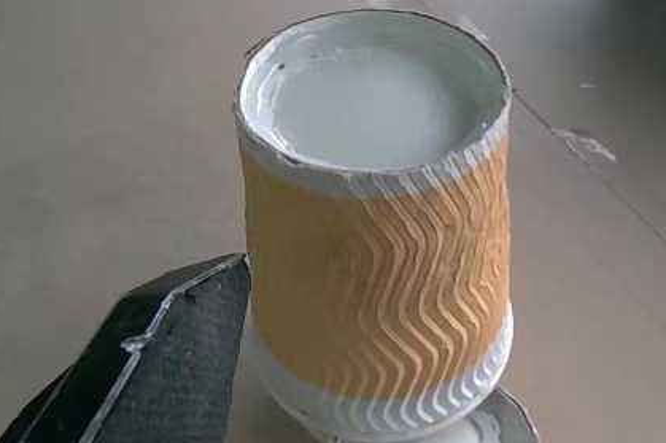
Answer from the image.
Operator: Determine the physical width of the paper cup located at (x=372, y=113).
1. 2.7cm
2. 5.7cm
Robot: 2
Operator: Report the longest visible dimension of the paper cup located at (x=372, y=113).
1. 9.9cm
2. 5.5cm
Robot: 1
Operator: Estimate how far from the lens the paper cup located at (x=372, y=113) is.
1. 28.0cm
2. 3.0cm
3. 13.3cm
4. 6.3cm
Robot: 3
